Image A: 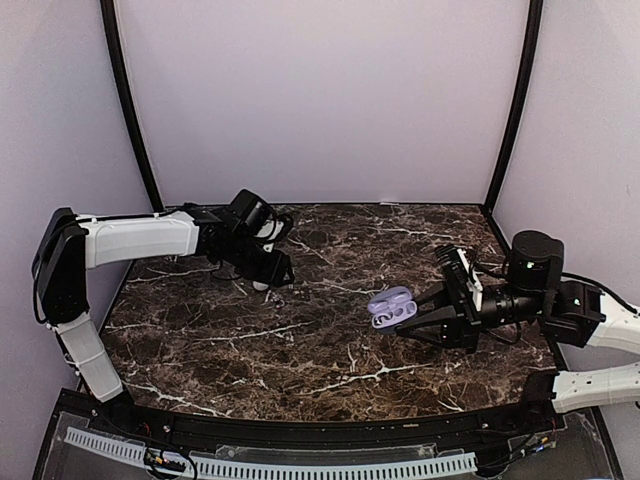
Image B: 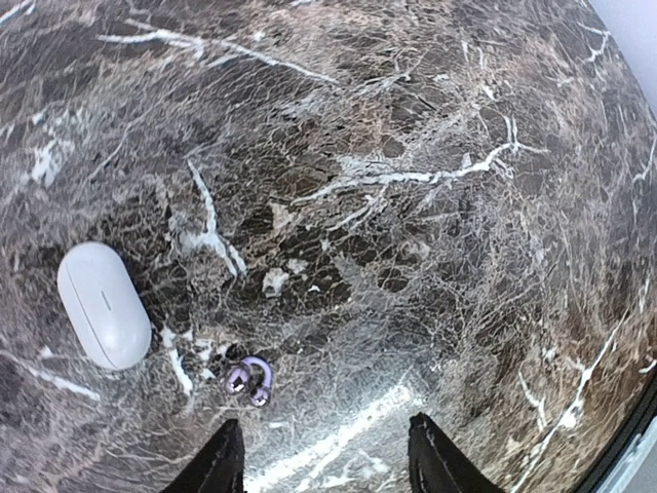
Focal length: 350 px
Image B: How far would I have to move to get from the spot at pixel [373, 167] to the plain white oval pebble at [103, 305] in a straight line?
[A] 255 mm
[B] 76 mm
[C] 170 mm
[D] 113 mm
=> C
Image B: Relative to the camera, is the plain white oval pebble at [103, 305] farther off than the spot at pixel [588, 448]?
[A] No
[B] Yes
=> A
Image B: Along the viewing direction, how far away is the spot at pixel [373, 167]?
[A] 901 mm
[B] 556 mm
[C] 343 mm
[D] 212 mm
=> D
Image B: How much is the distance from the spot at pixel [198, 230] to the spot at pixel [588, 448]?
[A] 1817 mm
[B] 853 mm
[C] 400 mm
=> C
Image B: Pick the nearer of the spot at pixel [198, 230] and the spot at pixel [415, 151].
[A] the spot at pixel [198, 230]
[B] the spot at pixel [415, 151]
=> A
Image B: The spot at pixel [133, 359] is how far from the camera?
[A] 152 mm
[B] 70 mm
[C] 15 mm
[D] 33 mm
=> A
